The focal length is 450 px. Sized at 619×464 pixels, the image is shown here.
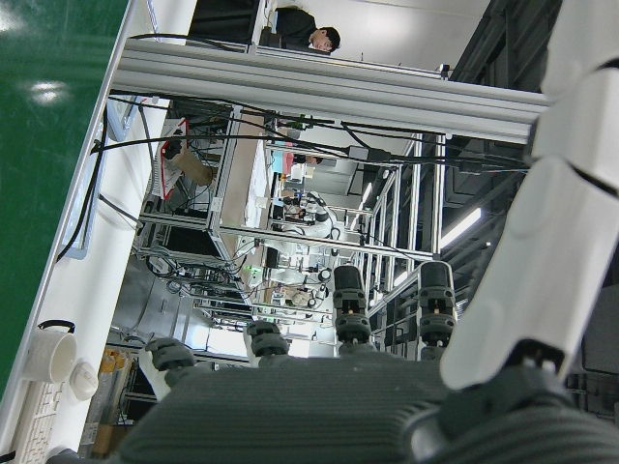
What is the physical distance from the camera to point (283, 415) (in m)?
0.088

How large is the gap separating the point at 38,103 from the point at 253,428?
0.300 meters

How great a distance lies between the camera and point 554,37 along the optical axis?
9.8 centimetres

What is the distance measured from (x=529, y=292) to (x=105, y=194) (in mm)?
1051

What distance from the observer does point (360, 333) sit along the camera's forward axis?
21.0 centimetres

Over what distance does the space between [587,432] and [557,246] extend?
31 mm

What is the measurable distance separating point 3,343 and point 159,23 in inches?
41.11

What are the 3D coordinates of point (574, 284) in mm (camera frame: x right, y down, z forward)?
(47, 9, 80)

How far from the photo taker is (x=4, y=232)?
28.1cm

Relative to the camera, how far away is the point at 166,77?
56.5 centimetres

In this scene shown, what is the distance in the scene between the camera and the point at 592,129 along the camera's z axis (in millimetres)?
83

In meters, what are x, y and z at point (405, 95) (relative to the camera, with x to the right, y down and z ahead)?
(0.120, -0.177, 0.566)

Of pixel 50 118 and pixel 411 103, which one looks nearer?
pixel 50 118

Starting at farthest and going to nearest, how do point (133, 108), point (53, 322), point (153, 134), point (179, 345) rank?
point (153, 134)
point (133, 108)
point (53, 322)
point (179, 345)

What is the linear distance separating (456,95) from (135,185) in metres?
0.888

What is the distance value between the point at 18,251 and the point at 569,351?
0.327m

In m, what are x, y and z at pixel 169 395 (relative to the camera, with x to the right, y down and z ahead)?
(-0.029, 0.034, 0.093)

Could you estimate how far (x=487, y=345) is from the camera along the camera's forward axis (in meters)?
0.086

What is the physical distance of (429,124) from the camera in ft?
1.877

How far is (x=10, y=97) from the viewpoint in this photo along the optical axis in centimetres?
26.7

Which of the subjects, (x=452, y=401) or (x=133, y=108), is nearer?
(x=452, y=401)

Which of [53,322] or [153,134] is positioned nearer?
[53,322]

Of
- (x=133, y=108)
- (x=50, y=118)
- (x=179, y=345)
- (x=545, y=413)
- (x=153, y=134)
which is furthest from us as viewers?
(x=153, y=134)
